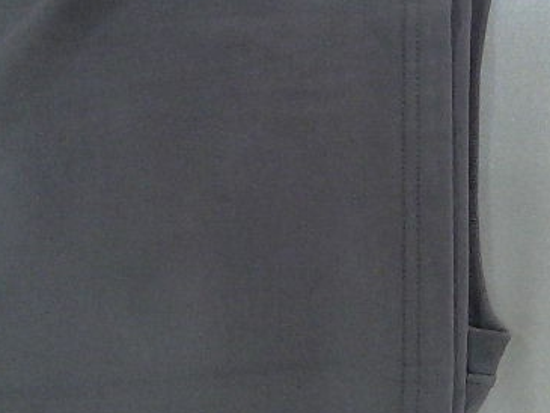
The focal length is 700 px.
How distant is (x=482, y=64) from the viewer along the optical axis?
0.975 feet

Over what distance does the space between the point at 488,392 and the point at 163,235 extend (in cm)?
15.2

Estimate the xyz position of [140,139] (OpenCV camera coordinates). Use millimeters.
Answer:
(-60, -30, 313)

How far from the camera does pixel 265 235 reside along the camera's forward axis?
299 millimetres

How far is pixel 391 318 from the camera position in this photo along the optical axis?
286 millimetres

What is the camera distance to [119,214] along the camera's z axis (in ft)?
1.02

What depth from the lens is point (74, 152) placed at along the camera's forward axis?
0.32 meters

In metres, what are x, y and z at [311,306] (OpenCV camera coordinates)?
(0.015, 0.042, 0.292)

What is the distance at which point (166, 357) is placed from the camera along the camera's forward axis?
0.988ft

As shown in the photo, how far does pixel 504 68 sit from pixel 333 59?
73 millimetres

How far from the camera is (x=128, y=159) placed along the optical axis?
0.31 m

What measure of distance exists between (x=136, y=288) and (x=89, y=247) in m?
0.03

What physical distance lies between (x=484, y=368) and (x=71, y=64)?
22.5 centimetres

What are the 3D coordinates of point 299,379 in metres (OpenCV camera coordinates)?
(0.010, 0.072, 0.290)

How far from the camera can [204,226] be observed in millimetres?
304

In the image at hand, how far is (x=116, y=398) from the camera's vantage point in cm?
30.3

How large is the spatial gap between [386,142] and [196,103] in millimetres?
86
